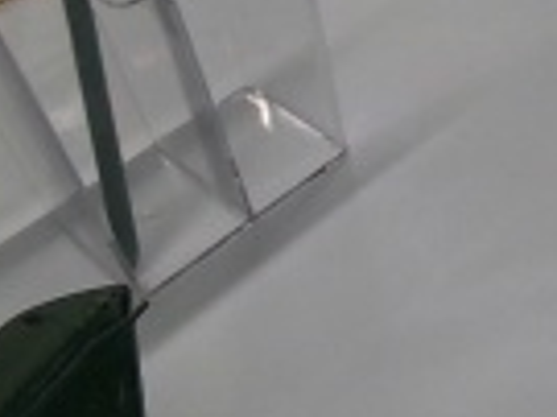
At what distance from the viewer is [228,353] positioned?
25.2 cm

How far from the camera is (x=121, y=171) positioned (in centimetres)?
24.3

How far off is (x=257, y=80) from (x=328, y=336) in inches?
2.90

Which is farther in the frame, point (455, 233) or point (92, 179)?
point (455, 233)

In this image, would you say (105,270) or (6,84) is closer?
(6,84)

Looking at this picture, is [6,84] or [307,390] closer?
[6,84]

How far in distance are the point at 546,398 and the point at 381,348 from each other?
0.047m

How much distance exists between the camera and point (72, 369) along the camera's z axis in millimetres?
83

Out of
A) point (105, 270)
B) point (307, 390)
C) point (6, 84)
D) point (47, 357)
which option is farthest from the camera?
point (105, 270)

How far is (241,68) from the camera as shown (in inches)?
9.88

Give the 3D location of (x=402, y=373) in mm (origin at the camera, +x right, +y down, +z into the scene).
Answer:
(33, 44, 233)

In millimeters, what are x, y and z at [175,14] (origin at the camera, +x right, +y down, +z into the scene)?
(-24, -47, 230)

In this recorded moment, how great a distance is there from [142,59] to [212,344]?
0.262 feet

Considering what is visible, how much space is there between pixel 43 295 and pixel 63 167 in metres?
0.038

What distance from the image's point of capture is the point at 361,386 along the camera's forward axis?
23.4 centimetres

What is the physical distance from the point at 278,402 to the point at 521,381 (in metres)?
0.064

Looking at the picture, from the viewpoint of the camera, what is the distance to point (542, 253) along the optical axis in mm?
250

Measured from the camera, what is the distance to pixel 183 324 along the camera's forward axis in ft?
0.862

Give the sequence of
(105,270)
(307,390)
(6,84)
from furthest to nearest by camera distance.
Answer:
(105,270)
(307,390)
(6,84)

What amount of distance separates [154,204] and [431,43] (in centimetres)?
13.1

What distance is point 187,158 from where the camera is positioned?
255 millimetres

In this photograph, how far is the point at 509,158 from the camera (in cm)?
27.9

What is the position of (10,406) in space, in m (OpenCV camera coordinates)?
(-0.021, 0.016, 0.075)
